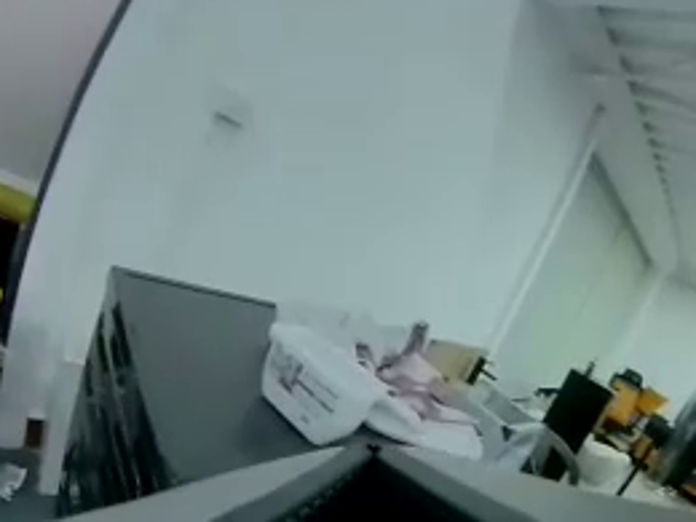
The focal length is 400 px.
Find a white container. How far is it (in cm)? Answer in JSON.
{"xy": [322, 392], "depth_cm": 45.5}
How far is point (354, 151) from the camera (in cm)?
132.6
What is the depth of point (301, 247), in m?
1.342
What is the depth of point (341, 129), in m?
1.267
